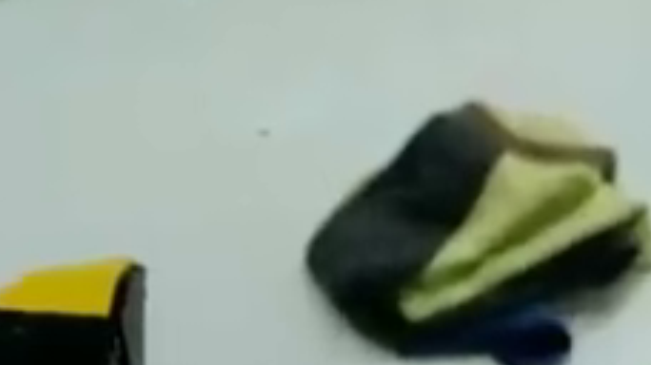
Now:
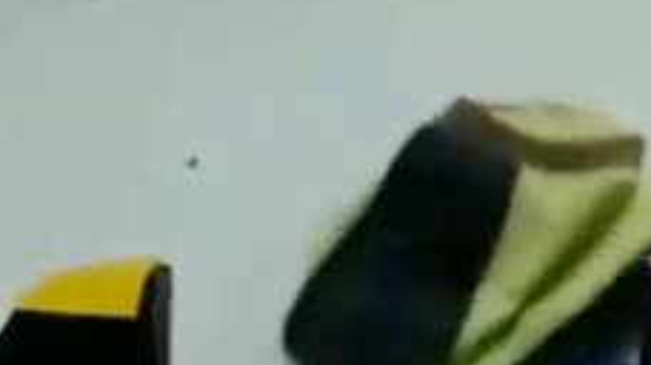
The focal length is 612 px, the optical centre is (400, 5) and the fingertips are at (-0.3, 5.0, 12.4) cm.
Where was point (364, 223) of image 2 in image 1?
[379, 179]
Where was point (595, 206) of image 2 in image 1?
[555, 190]
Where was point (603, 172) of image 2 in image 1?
[568, 167]
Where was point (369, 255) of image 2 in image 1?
[377, 201]
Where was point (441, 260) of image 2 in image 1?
[427, 210]
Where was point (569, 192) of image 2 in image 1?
[537, 177]
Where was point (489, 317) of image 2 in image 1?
[457, 257]
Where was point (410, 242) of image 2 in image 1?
[407, 194]
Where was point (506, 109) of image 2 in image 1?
[507, 113]
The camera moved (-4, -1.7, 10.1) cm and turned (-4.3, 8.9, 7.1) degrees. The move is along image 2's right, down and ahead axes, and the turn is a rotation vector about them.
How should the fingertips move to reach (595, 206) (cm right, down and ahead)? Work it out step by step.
Match in image 1: (555, 190)
Lens distortion: large, but it has little effect on this depth
Corrected for the turn = (555, 190) rotated by (4.3, -8.9, -7.1) degrees = (473, 123)
Disparity in x = 473 - 595 = -122 px
Pixels from centre = 473 - 400 = 73 px
Depth = (focal length * move right - pixels from centre * move ahead) / disparity = (612 * (-4) - 73 * 10.1) / (-122) = (-2448 - 737.3) / (-122) = -3185.3 / (-122) = 26.1 cm
Right of the camera: about 9.0 cm
Down from the camera: about 9.3 cm
Offset = (right, down, depth) - fingertips = (9.0, 9.3, 26.1) - (-0.3, 5.0, 12.4) = (9.3, 4.3, 13.7) cm
Would the fingertips close on that exact spot? no
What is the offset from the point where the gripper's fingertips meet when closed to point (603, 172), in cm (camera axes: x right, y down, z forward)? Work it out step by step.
Match in image 1: (568, 167)
Lens distortion: large, but it has little effect on this depth
Corrected for the turn = (568, 167) rotated by (4.3, -8.9, -7.1) degrees = (482, 99)
Disparity in x = 482 - 603 = -121 px
Pixels from centre = 482 - 400 = 82 px
Depth = (focal length * move right - pixels from centre * move ahead) / disparity = (612 * (-4) - 82 * 10.1) / (-121) = (-2448 - 828.2) / (-121) = -3276.2 / (-121) = 27.1 cm
Right of the camera: about 9.6 cm
Down from the camera: about 7.9 cm
Offset = (right, down, depth) - fingertips = (9.6, 7.9, 27.1) - (-0.3, 5.0, 12.4) = (9.9, 2.9, 14.7) cm
Would the fingertips close on that exact spot? no
